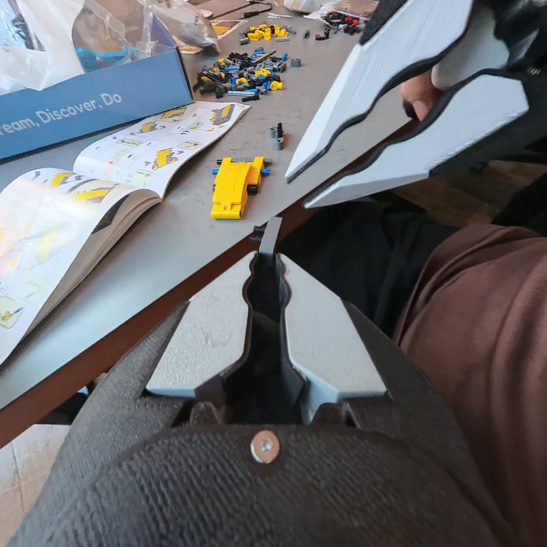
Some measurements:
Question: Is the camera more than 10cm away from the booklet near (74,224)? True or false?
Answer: true

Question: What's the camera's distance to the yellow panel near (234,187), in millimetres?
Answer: Roughly 202mm from the viewpoint.

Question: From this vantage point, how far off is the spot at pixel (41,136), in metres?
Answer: Around 0.285m.

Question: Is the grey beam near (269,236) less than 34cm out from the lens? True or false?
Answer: true

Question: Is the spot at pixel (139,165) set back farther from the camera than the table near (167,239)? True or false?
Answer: true

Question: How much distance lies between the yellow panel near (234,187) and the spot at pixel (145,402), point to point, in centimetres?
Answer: About 17.6cm, straight-line.

